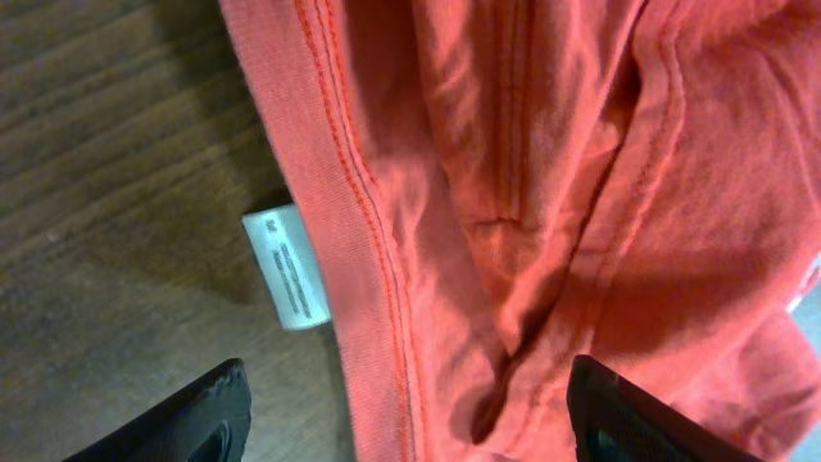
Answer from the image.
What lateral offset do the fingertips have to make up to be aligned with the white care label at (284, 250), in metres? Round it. Left by 0.03 m
